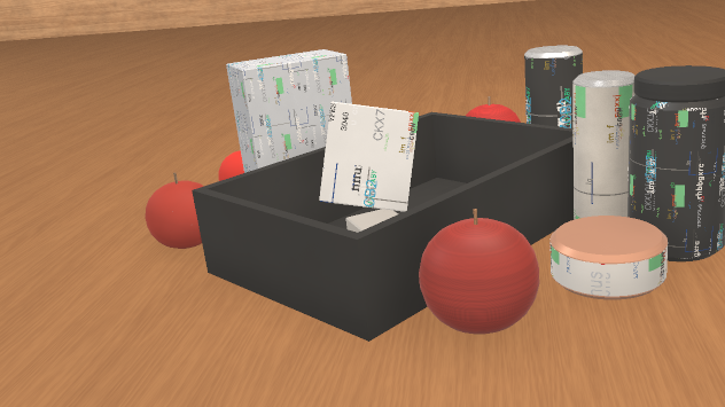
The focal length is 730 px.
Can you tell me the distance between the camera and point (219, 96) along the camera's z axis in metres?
1.45

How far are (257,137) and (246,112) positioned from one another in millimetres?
25

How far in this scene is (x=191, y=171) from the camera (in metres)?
0.95

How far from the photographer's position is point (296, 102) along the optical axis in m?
0.70

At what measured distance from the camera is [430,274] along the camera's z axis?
0.47 meters

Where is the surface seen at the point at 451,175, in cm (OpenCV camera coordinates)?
(9.7, -3.0, 79.5)

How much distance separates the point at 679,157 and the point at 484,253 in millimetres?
184

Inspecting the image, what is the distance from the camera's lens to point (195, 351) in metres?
0.51

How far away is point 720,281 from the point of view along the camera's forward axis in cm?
51.7

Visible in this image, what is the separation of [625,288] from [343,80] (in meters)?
0.34

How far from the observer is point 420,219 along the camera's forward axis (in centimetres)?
51.0

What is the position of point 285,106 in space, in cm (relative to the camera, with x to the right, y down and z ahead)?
(-7.3, -9.2, 69.7)

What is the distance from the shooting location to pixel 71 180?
0.97m

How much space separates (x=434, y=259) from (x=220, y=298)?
201 mm

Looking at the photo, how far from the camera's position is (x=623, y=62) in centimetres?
138.4

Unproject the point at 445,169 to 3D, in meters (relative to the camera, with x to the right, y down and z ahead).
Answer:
(0.091, -0.038, 0.798)

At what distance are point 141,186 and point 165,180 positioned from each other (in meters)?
0.03

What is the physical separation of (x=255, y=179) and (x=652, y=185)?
1.080 feet
